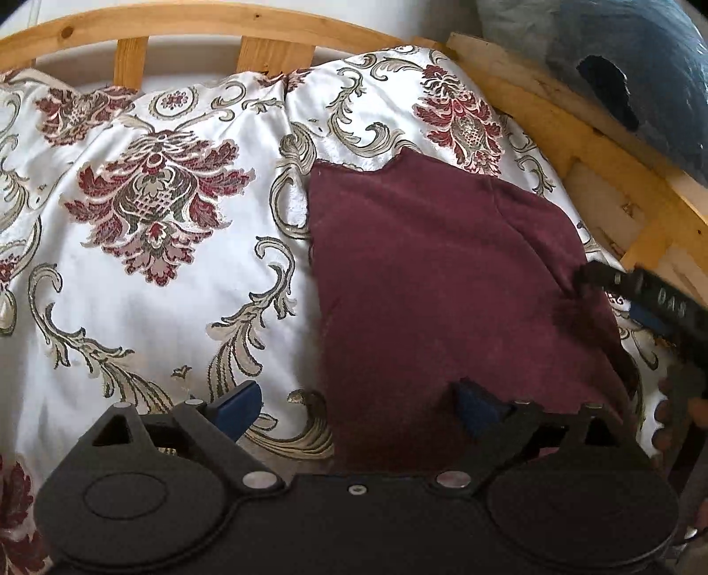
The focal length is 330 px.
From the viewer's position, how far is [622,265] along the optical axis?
0.33 m

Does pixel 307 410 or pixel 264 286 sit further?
pixel 264 286

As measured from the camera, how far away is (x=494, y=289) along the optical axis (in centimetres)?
20.4

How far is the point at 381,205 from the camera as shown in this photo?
0.26 m

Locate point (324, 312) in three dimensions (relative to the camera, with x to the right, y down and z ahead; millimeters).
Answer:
(-21, 5, 208)

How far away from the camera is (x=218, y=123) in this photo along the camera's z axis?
0.962ft

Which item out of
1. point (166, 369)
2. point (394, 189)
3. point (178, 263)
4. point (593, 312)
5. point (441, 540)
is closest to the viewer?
point (441, 540)

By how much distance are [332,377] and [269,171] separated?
0.629 ft

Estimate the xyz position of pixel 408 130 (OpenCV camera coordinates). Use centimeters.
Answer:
(5.6, -19.1, 32.3)

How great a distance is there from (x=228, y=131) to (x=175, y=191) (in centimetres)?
9.7

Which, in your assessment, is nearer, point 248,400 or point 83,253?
point 248,400

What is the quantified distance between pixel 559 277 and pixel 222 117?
0.36 meters

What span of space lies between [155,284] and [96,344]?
0.198ft

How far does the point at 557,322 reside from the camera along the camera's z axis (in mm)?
189

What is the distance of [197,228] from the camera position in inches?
9.09

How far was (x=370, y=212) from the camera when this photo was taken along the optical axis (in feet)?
0.82

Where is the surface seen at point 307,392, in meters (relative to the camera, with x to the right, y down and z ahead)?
(-0.028, 0.049, 0.182)

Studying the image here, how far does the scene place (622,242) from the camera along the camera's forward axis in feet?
1.13

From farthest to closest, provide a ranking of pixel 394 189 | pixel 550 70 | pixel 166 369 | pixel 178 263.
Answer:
pixel 550 70, pixel 394 189, pixel 178 263, pixel 166 369

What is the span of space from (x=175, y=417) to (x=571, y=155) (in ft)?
1.68

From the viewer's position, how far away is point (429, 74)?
0.36 meters

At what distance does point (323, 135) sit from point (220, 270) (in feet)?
0.62

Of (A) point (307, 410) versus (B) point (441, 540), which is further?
(A) point (307, 410)
